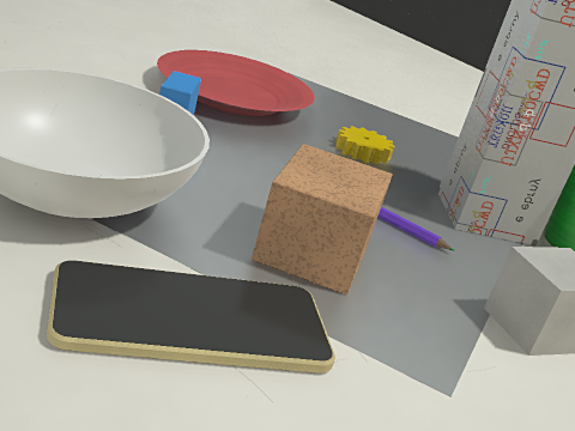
1. Depth to the box at (320, 217), please. Roughly is fine. Tell me briefly.
It's about 479 mm away.
2. Along the viewing direction, how far away is the plate at (238, 83)? Roughly is fine. Tell me briefly.
I'd estimate 799 mm.
3. Tell me the distance from the viewpoint to the phone at (186, 317). Roughly is fine. Tell me briefly.
I'd estimate 416 mm.
4. How far from the camera would you say the cube at (551, 301) is? Roughly is fine. Tell me briefly.
The depth is 474 mm.
5. Tell me by how much point (6, 151) is farther from the camera than point (110, 262). Roughly is fine. Tell me briefly.
By about 70 mm.
